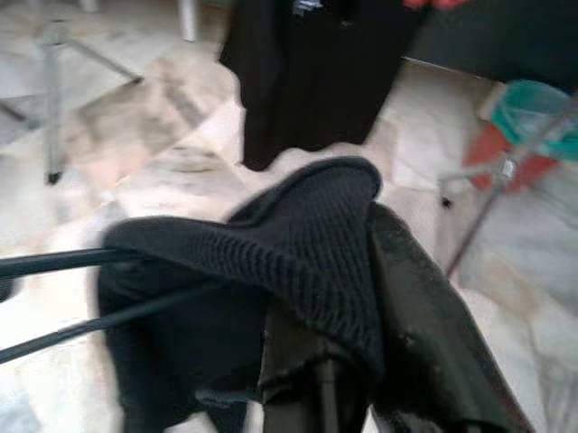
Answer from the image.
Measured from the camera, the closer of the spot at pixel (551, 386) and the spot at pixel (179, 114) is the spot at pixel (551, 386).
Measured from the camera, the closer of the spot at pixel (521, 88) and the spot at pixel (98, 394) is the spot at pixel (98, 394).
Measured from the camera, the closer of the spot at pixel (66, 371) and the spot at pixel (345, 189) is the spot at pixel (345, 189).
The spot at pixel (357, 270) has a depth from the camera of 0.06 m.
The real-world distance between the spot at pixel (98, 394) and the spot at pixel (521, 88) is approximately 1.31 m.
